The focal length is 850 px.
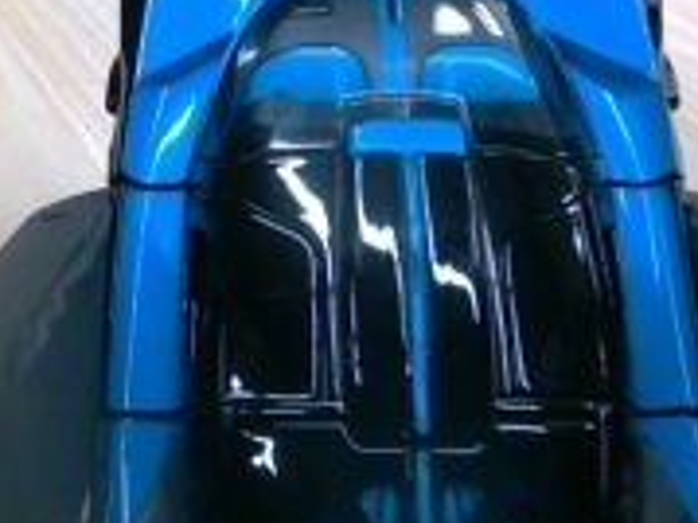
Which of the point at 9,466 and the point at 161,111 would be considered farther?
the point at 161,111

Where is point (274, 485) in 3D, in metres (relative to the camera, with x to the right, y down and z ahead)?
(-0.007, 0.020, 0.077)

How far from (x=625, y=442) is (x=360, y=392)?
0.081 ft

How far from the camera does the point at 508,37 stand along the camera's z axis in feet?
0.280

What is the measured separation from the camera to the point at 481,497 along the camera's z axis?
0.077 m

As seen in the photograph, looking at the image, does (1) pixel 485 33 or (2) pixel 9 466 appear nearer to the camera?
(2) pixel 9 466

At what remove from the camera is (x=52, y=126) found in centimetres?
25.8

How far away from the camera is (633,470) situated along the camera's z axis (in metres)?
0.080

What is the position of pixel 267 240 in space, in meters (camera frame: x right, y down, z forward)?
(-0.008, -0.002, 0.080)

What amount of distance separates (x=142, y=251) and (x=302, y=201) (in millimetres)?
16

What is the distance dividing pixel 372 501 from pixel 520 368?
1.8cm

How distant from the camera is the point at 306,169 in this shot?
3.18 inches

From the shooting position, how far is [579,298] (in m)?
0.081

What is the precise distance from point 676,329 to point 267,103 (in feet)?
0.148

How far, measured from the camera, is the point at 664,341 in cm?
8.2

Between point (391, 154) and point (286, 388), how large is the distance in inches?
0.94

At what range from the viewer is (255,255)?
80 millimetres

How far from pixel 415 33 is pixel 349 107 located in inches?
0.42

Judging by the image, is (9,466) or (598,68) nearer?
(9,466)

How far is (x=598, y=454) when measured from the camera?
7.9 cm

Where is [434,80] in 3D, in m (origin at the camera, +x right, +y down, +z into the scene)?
(0.008, -0.018, 0.084)
